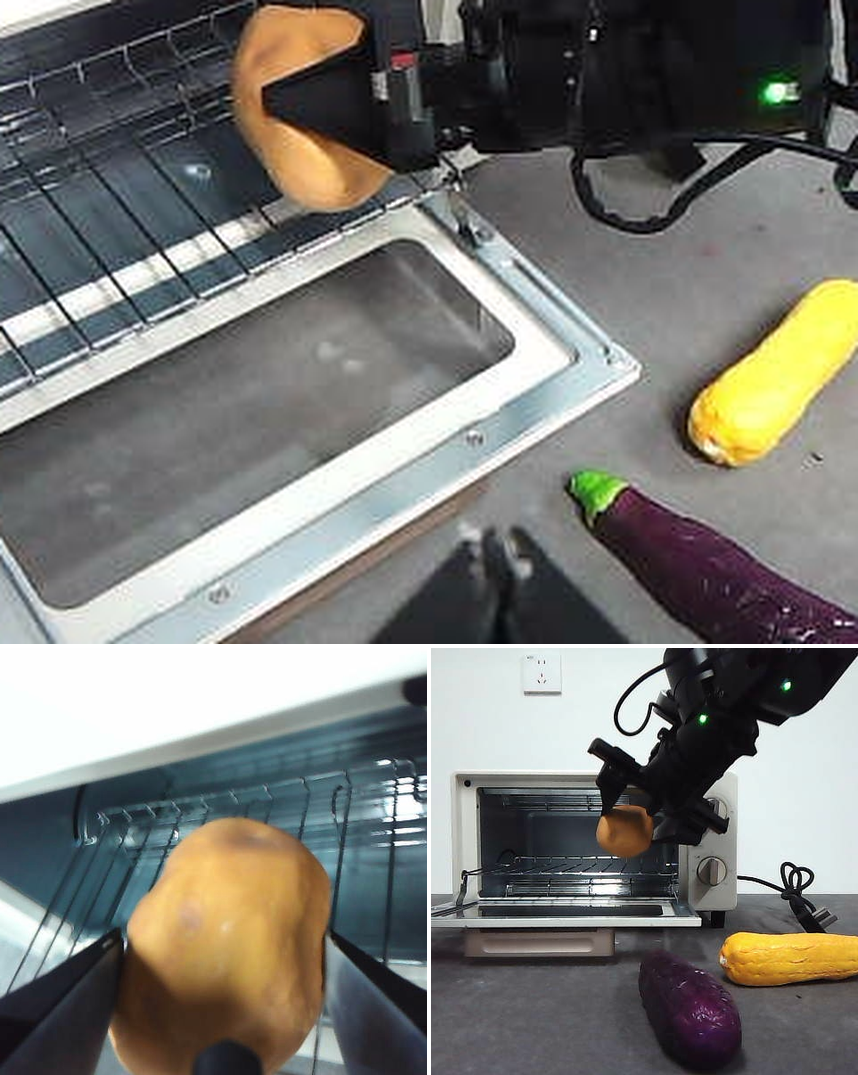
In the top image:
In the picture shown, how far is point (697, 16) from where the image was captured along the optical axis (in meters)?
0.398

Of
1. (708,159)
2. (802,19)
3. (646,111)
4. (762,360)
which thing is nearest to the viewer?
(802,19)

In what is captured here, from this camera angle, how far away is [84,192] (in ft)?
1.954

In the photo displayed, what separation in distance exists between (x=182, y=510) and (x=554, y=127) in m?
0.226

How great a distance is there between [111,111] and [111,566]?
236 mm

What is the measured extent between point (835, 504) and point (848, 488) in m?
0.012

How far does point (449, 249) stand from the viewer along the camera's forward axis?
57.5 cm

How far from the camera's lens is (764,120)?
0.420 m

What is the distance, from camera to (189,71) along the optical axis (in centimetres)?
64.2

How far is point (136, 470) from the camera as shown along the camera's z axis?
537 millimetres

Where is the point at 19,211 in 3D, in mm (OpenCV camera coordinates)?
(-189, -52, 583)

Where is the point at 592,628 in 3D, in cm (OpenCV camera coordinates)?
(1.4, 2.6, 10.3)

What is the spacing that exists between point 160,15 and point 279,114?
19.0 cm

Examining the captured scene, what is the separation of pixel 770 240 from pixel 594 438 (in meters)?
0.167

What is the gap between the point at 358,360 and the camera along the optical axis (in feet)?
1.909

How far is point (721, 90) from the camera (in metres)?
0.415

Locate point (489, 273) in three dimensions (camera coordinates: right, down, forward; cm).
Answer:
(2.8, -2.3, 56.6)

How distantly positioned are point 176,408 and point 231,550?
0.360 feet

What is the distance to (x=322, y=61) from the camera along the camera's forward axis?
0.483 m

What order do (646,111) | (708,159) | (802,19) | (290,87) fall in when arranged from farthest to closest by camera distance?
(708,159) → (290,87) → (646,111) → (802,19)

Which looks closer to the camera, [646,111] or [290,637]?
[646,111]

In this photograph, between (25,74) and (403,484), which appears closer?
(403,484)

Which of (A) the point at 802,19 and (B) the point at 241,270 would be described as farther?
(B) the point at 241,270
